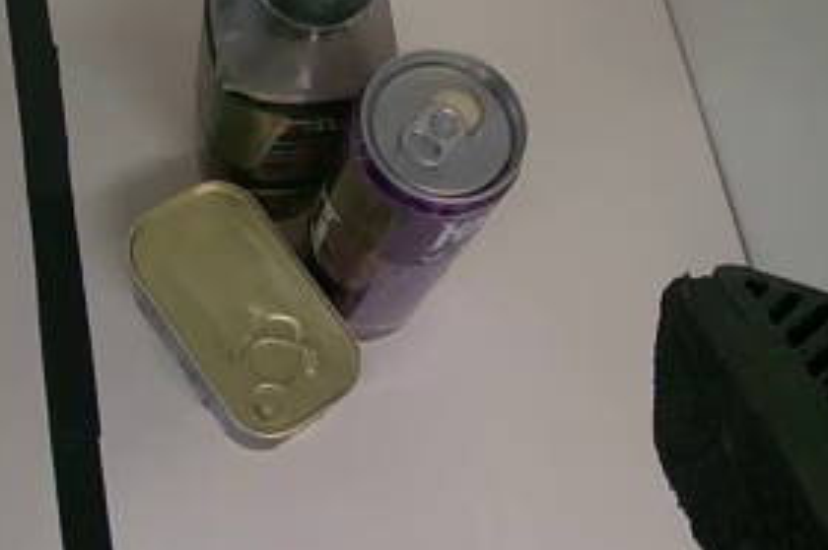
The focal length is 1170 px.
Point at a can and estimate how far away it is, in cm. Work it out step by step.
Position in the image: (439, 128)
Edges: (349, 147), (471, 236)
Span in pixels = √((471 - 349)² + (236 - 147)²) = 151 px
Real span ≈ 5.0 cm
Depth = focal length × real span / span in pixels = 1170 × 5.0 / 151 = 38.7 cm
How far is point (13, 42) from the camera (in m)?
0.520
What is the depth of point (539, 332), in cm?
51.2
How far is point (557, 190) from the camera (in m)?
0.540
